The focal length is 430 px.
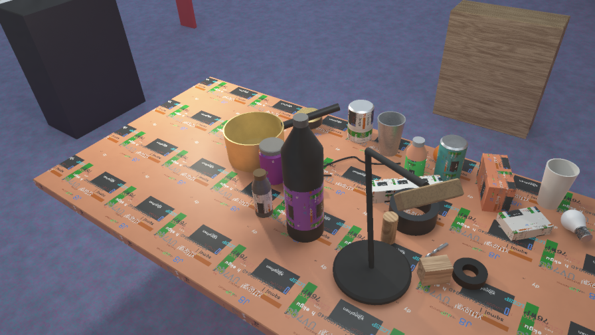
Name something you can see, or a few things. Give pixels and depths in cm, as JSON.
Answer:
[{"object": "cylinder", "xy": [389, 227], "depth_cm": 94.7}, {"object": "box", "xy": [495, 183], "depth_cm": 101.4}, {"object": "bottle", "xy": [416, 157], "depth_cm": 109.2}]

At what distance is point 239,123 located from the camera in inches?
50.36

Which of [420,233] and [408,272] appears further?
[420,233]

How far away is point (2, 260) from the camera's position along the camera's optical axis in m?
1.83

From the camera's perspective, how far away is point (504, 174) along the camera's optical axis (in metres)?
1.04

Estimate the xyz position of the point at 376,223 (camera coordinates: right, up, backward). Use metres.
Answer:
(0.190, -0.133, -1.038)

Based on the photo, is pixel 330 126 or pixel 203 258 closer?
pixel 203 258

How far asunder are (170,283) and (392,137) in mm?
1057

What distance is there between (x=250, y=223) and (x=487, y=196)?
56.7 cm

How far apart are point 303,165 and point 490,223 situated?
0.49 metres

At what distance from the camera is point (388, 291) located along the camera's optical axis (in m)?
0.87

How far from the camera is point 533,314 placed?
0.83 metres

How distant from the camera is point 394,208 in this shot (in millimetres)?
1006

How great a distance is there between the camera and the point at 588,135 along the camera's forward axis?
2.34m

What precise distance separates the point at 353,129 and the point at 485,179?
39.1cm

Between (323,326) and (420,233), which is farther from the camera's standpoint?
(420,233)

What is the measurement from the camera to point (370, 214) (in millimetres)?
850

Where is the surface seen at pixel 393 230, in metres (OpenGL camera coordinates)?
(0.211, -0.139, -0.955)
